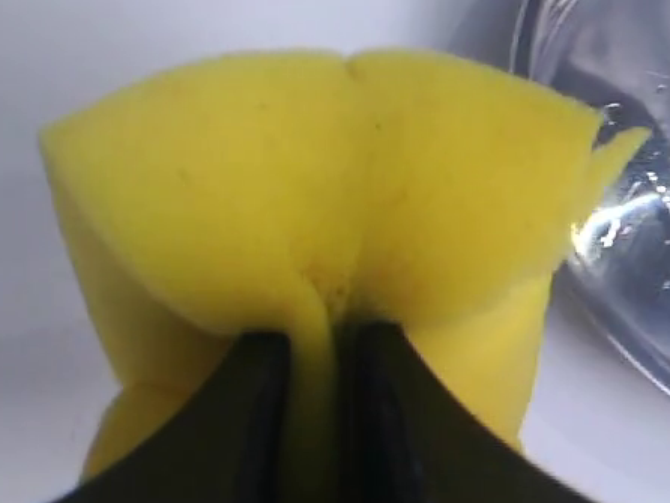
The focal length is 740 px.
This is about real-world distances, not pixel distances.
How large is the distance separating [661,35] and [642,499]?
0.175 meters

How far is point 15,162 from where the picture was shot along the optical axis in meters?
0.249

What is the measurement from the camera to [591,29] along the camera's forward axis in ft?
0.945

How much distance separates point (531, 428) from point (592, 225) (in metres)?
0.076

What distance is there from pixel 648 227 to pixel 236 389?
0.734 ft

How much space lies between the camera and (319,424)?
0.109 meters

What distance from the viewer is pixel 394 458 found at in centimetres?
7.9

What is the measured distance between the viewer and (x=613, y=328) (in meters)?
0.250

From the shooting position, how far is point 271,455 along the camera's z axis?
0.300 ft

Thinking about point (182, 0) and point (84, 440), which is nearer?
point (84, 440)

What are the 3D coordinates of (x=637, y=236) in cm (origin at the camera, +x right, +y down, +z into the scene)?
(11.0, -0.6, 27.4)

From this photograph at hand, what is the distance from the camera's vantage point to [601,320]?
0.253 meters

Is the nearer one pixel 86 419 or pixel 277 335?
pixel 277 335

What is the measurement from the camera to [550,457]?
0.842ft

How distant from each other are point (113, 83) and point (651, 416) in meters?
0.221

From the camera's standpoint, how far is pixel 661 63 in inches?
11.56

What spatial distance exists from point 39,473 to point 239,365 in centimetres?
16.1

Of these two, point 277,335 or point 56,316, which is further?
point 56,316

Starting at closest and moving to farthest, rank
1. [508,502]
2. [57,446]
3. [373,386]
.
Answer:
[508,502], [373,386], [57,446]

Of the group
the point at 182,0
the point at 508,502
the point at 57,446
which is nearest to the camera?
the point at 508,502

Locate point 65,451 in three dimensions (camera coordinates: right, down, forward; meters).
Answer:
(-0.083, 0.062, 0.233)

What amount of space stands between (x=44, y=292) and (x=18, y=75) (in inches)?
3.06

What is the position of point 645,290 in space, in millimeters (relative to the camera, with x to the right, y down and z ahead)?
(110, 14, 270)
